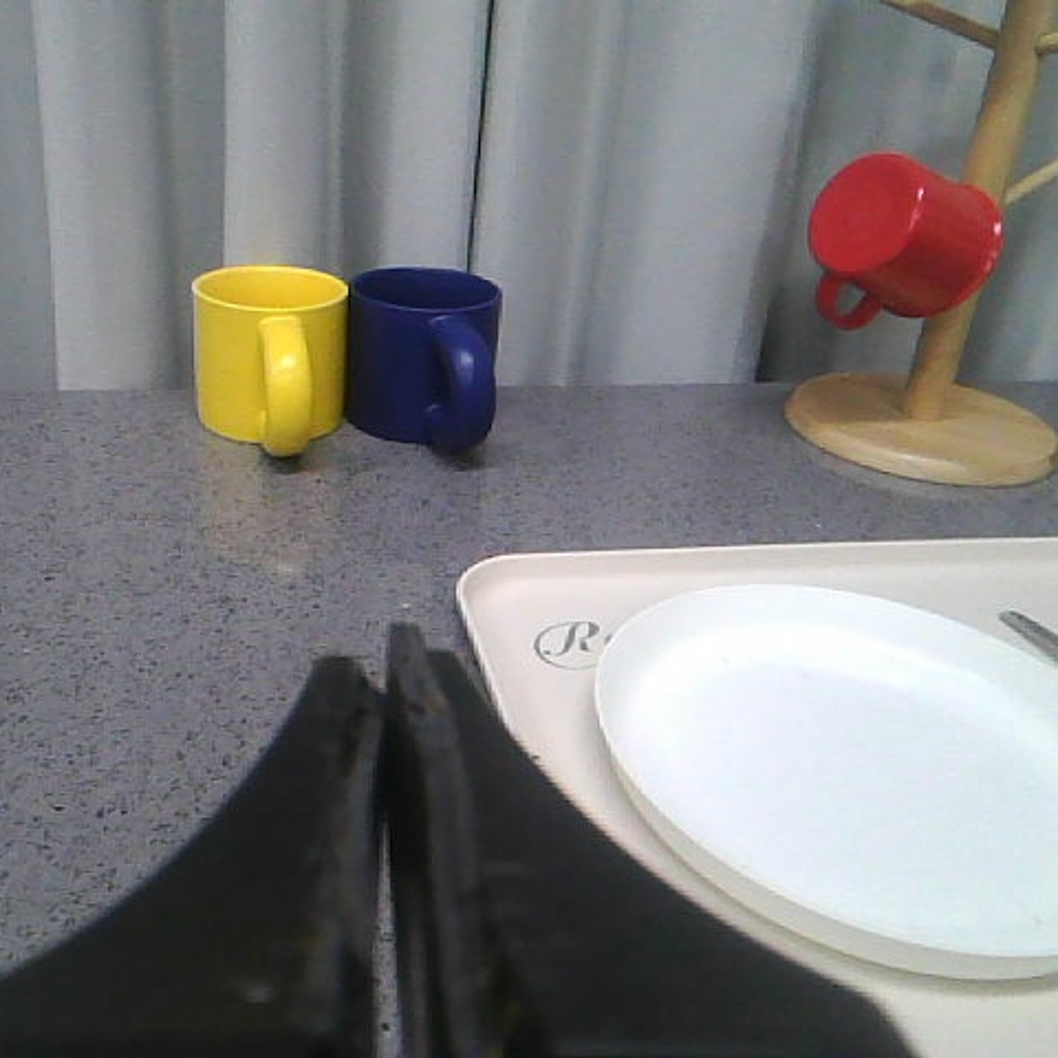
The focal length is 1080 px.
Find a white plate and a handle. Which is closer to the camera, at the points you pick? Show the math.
White plate: at (856, 761), depth ≈ 38.9 cm
Handle: at (459, 419), depth ≈ 58.6 cm
Compare the depths: 38.9 < 58.6
Closer: white plate
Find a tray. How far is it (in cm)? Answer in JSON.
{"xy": [543, 616], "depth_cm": 46.7}
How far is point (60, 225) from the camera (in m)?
0.634
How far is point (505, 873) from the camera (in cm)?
7.4
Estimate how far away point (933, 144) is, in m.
0.674
